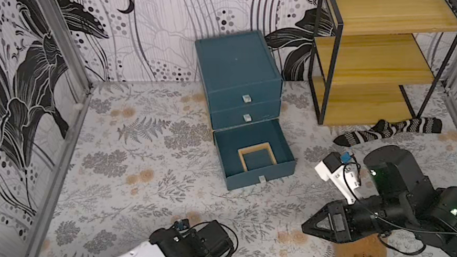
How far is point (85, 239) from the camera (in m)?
0.92
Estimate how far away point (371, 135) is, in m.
1.07
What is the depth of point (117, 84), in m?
1.25
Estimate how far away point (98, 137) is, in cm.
111.2
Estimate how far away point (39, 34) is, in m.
1.01
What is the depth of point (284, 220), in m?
0.94
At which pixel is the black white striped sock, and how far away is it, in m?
(382, 129), 1.094 m
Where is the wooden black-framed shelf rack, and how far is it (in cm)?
(366, 42), 113.6 cm
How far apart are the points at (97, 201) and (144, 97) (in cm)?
36.7
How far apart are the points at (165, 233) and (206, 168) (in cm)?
43.5
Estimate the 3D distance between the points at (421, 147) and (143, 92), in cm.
84.7
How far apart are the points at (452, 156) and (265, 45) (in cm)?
59.9
